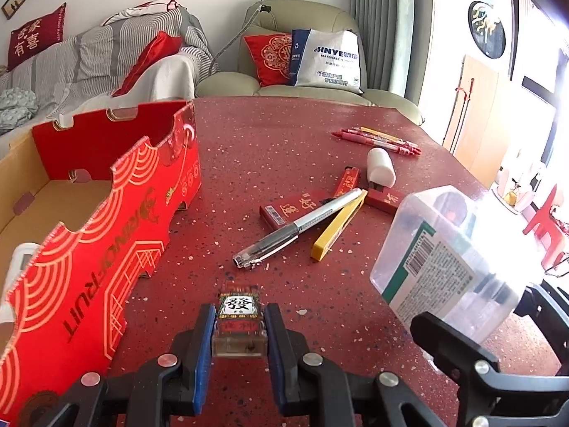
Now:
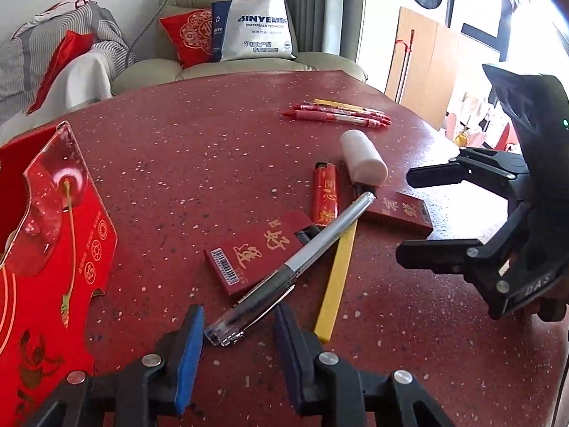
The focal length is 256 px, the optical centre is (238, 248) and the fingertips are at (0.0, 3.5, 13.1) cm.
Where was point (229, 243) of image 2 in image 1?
[276, 200]
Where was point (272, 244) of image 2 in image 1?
[305, 205]
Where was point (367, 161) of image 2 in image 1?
[379, 167]
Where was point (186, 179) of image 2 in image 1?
[253, 161]
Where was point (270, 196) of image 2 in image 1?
[308, 180]
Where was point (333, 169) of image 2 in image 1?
[357, 171]
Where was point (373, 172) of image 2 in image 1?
[383, 176]
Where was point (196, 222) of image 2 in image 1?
[255, 184]
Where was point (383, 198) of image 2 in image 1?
[388, 193]
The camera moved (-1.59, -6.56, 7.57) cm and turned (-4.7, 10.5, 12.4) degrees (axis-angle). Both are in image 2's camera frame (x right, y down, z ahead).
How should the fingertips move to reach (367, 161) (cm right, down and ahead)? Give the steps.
In image 1: (379, 167)
Lens distortion: too large to triangulate
Depth ~ 17.0 cm
Right of the camera ~ 9.9 cm
Down from the camera ~ -6.6 cm
From the fingertips = (right, down, depth) - fingertips = (9.9, -6.6, 17.0) - (0.0, 3.5, 13.1) = (9.9, -10.1, 3.9) cm
Between the fingers? no
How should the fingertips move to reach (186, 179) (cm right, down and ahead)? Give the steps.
In image 1: (253, 161)
Lens distortion: too large to triangulate
Depth ~ 20.2 cm
Right of the camera ~ -4.2 cm
Down from the camera ~ -5.7 cm
From the fingertips = (right, down, depth) - fingertips = (-4.2, -5.7, 20.2) - (0.0, 3.5, 13.1) = (-4.2, -9.2, 7.1) cm
Between the fingers? no
